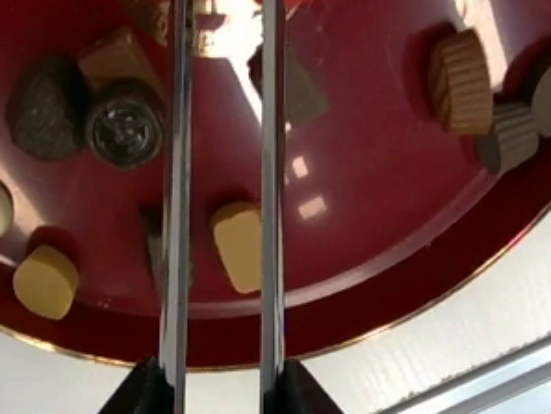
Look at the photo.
How far is the surface at column 399, row 357 from where the picture was taken? Use cm. Looks like 32.2 centimetres.
depth of the surface at column 455, row 95
Use cm. Maybe 25.6 centimetres.
how far away is the surface at column 472, row 182 from the camera in this shot
Use cm. I'd say 29.1 centimetres.
